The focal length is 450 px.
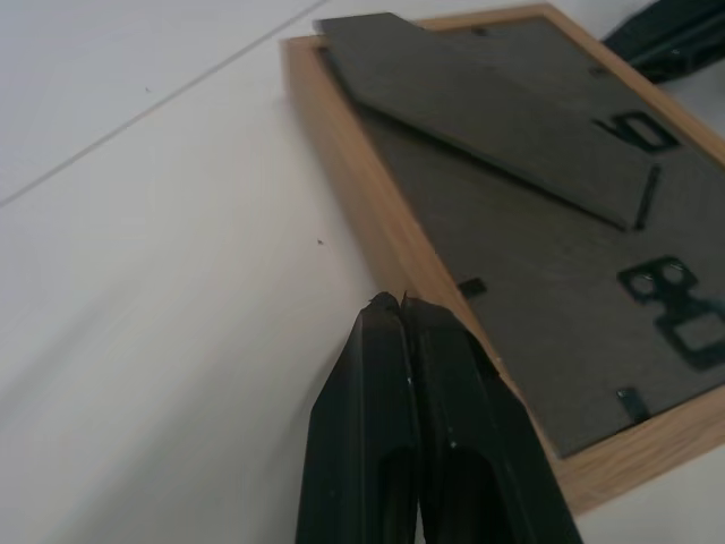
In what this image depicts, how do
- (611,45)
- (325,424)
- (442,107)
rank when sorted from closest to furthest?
(325,424) < (442,107) < (611,45)

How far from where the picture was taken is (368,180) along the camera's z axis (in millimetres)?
116

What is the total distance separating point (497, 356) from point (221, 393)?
0.065 m

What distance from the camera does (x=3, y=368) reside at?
0.356ft

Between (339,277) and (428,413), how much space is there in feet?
0.235

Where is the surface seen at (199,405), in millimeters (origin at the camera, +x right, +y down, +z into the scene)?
(-38, 31, 105)

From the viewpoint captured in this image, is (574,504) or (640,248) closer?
(574,504)

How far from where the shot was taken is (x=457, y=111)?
134 mm

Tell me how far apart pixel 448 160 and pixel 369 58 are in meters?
0.045

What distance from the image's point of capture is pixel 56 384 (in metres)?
0.107

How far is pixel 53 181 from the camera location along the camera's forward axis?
0.146 meters

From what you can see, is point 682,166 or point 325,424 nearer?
point 325,424

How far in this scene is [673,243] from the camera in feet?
0.391

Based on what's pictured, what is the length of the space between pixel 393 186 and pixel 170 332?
6.9 cm

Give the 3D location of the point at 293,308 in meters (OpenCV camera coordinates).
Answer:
(-0.019, 0.010, 0.122)

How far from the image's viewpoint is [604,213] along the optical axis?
122 millimetres

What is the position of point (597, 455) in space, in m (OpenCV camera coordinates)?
(0.045, 0.035, 0.085)

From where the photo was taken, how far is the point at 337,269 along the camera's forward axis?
13.1 cm

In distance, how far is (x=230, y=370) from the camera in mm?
110

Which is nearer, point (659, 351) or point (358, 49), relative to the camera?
point (659, 351)

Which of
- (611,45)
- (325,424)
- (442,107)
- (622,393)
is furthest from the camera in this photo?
(611,45)

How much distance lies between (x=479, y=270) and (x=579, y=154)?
0.189 ft

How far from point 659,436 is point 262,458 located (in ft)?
0.273
